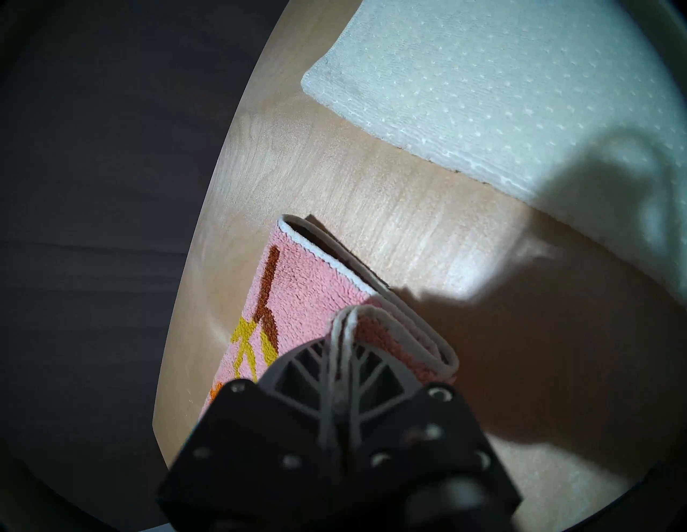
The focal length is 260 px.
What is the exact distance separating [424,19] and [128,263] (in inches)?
39.49

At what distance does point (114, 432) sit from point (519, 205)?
75.88 inches

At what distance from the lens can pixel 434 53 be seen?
0.123 metres

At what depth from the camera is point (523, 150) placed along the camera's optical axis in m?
0.099

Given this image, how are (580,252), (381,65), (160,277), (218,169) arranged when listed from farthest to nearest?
(160,277) → (218,169) → (381,65) → (580,252)

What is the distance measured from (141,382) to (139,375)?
2.43 inches

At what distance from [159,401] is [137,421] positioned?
4.079ft

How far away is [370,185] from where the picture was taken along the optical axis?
0.522ft

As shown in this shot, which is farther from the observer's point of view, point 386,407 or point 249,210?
point 249,210

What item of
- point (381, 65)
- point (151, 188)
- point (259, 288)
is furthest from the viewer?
point (151, 188)

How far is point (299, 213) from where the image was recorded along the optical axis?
0.653 feet

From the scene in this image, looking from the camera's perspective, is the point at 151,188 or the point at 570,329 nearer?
the point at 570,329

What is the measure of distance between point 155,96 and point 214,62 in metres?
0.184

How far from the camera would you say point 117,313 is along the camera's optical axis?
84.1 centimetres

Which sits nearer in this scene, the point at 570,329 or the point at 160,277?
the point at 570,329

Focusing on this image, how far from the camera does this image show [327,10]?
190mm

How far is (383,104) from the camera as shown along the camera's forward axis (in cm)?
14.3

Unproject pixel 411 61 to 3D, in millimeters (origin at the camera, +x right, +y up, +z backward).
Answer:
(40, 113, -131)

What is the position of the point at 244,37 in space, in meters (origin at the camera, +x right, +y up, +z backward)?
(-0.263, 0.628, -0.619)

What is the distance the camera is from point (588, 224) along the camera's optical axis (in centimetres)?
8.4

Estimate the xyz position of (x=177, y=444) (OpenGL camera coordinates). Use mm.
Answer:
(-277, -309, -386)

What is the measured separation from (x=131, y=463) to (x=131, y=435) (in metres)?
0.411

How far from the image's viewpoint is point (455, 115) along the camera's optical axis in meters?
0.117
